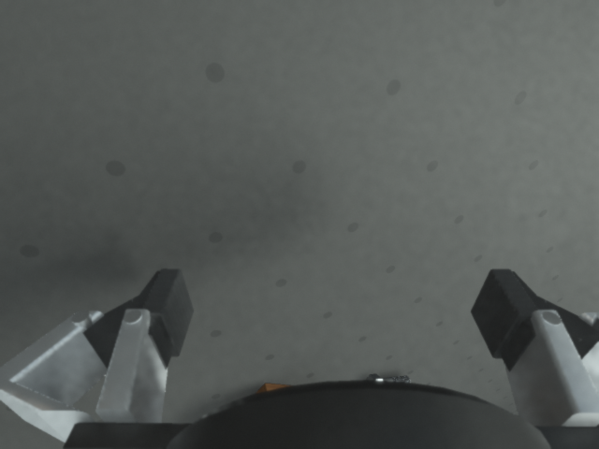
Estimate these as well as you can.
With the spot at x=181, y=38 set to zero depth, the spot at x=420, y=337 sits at 14.7 cm.
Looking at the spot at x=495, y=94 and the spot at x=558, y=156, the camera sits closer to the spot at x=495, y=94.
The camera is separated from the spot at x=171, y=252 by 13.0 cm.
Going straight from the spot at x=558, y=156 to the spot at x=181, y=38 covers 17.9 cm.
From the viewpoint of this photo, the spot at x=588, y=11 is 12.3 cm away.
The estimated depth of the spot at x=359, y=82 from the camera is 11.2 cm.
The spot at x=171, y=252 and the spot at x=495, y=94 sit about 14.2 cm from each other.
